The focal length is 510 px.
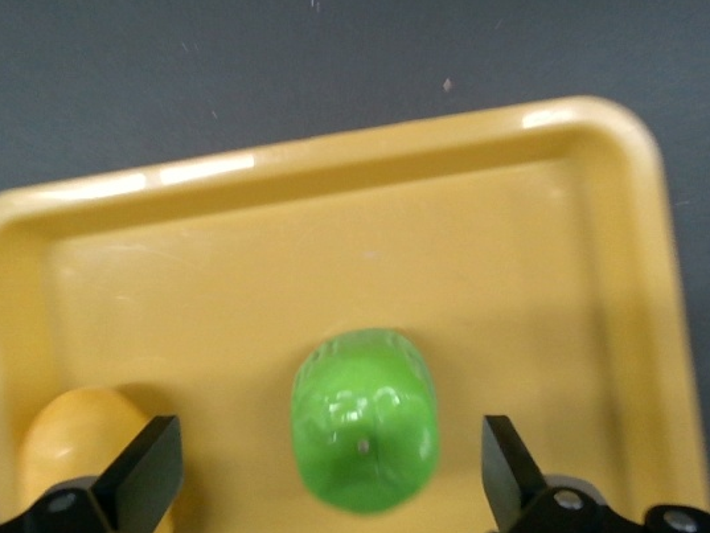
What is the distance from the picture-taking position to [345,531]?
267 mm

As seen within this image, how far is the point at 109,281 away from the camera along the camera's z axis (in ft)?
0.863

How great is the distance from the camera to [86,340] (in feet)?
0.868

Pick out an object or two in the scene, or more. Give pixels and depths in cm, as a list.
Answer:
- potato (79, 443): 21.7 cm
- green apple (366, 421): 18.3 cm
- tray (325, 266): 26.1 cm

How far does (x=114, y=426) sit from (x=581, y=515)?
19.8cm

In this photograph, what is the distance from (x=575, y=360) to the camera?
0.855ft

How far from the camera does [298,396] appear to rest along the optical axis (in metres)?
0.203

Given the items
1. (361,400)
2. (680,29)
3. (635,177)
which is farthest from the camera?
(680,29)

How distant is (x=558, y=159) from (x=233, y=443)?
22.0 centimetres

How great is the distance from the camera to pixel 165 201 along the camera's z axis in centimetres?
24.0

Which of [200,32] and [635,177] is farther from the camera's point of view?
[200,32]

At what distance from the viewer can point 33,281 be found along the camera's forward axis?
25.9 centimetres

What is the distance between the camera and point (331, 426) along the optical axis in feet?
0.604

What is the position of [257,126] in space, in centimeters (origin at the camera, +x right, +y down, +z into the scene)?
(-5.0, -7.2, 26.0)

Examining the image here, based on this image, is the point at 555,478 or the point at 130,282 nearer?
the point at 555,478

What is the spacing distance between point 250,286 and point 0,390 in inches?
4.86

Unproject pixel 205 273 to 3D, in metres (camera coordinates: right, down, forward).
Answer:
(-0.077, 0.003, 0.262)

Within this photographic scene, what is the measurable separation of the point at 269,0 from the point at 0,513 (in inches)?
10.97
